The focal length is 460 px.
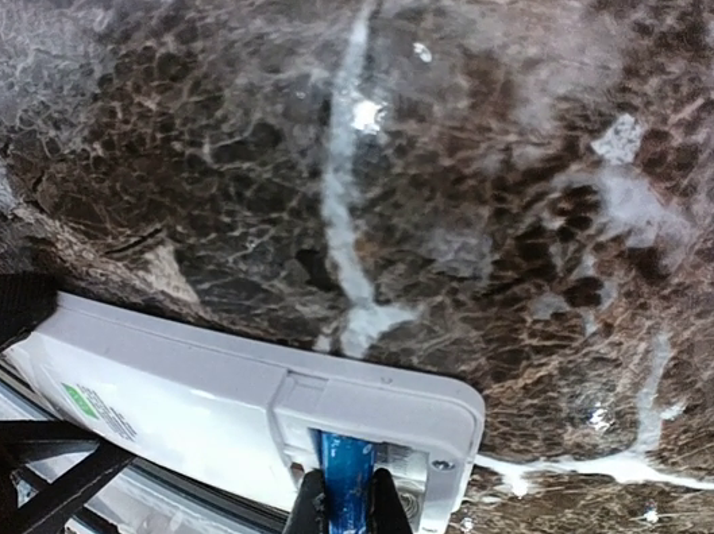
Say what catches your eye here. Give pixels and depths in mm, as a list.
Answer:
- blue battery (348,475): 82 mm

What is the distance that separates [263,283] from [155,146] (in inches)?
1.14

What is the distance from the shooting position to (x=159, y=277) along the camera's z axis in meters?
0.086

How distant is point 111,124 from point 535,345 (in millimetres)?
75

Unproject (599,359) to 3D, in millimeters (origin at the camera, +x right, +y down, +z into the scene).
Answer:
(39, 15, 66)

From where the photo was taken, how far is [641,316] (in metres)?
0.058

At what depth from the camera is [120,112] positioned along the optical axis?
6.2cm

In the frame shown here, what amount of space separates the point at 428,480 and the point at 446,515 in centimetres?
1.9

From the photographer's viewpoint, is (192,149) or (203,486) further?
(203,486)

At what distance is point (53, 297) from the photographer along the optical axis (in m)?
0.098

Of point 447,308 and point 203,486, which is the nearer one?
point 447,308

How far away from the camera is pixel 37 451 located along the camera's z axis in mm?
132

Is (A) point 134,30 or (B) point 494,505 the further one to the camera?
(B) point 494,505

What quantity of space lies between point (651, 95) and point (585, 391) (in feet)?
0.169

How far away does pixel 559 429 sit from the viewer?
0.080 meters

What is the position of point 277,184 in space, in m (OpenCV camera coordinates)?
(-0.011, -0.011, 0.062)

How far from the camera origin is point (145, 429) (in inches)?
4.02

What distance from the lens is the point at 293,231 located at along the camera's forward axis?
67 millimetres
